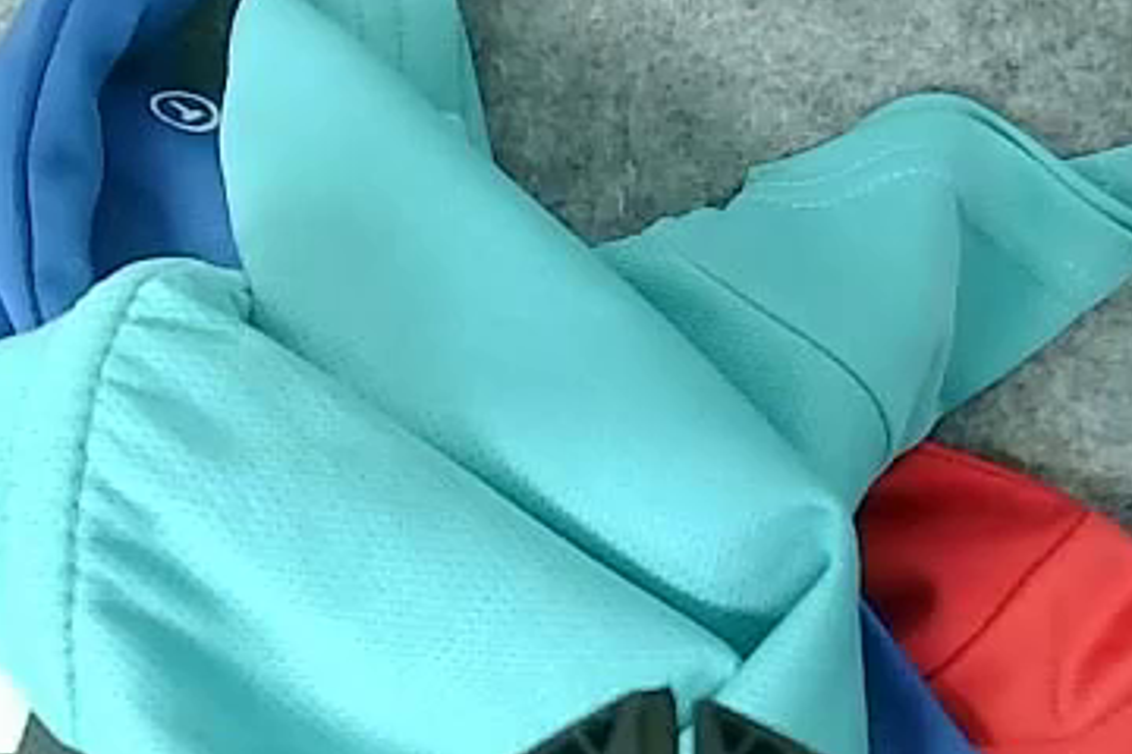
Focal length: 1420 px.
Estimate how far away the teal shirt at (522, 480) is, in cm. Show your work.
Real size: about 10.1 cm
Edge pixels: (147, 264), (861, 676)
Apparent size = sqrt((861 - 147)^2 + (676 - 264)^2) = 824 px
Depth = focal length * real size / apparent size = 1420 * 10.1 / 824 = 17.4 cm
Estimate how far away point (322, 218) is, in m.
0.20
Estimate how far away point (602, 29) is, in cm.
27.4
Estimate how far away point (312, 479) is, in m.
0.16
